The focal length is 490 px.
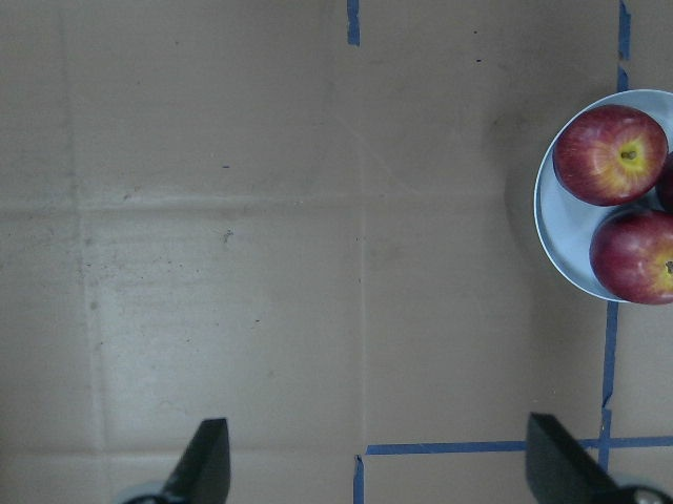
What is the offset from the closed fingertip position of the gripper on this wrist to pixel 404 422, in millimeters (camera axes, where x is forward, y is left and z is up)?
(299, -47, -105)

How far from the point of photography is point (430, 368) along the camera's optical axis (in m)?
0.453

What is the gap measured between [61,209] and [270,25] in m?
0.244

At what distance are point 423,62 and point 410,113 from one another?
4.5 cm

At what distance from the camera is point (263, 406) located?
0.455 meters

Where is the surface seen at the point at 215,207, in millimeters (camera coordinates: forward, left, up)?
(432, 114, 37)

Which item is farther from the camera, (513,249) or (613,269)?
(513,249)

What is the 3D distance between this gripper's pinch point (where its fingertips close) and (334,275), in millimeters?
285

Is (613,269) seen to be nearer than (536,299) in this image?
Yes

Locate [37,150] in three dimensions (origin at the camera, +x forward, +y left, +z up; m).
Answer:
(0.423, 0.267, 0.086)

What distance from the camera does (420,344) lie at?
1.478 feet

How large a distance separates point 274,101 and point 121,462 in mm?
366

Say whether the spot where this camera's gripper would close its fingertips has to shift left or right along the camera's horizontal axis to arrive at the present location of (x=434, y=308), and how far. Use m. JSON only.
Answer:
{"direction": "right", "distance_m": 0.074}

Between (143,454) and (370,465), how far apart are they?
215mm

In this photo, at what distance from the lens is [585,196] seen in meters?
0.387

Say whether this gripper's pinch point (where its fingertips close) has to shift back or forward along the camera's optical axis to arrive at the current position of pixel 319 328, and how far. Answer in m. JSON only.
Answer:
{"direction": "forward", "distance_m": 0.287}

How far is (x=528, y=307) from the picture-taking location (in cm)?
44.8

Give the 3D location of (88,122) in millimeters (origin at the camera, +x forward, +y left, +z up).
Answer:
(421, 221, 110)

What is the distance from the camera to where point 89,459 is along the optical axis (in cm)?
45.8

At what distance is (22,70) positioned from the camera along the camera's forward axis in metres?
0.415

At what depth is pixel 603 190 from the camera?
372 mm

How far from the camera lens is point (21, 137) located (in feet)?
1.382

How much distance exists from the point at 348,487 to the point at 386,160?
12.29 inches

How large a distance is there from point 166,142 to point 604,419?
47.9cm

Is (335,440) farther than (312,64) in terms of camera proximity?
Yes
